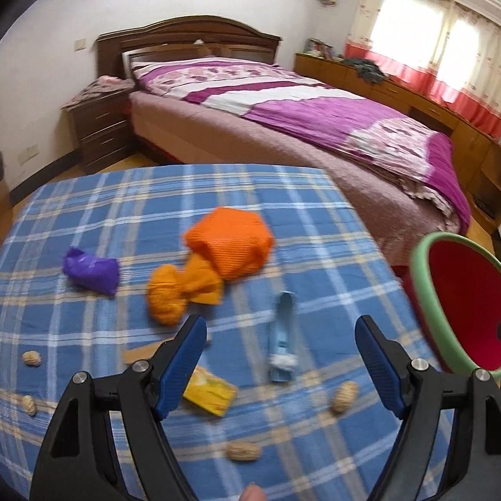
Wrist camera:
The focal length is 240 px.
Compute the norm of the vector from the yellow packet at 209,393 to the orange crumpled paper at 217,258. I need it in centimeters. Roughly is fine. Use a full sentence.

The yellow packet at 209,393 and the orange crumpled paper at 217,258 are 11 cm apart.

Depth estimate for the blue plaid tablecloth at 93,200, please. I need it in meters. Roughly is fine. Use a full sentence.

From where the picture was taken, the blue plaid tablecloth at 93,200 is about 0.26 m away.

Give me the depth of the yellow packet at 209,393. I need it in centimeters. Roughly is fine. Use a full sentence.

From where the picture was taken, the yellow packet at 209,393 is about 14 cm away.

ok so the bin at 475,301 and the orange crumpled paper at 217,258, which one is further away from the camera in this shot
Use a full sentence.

Comparing how far the bin at 475,301 and the orange crumpled paper at 217,258 are from the camera, the farther is the bin.

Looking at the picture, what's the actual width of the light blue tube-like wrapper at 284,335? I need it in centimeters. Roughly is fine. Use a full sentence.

The light blue tube-like wrapper at 284,335 is approximately 2 cm in width.

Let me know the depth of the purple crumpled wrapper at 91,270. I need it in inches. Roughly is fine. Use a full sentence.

From the lens, the purple crumpled wrapper at 91,270 is about 7 in away.

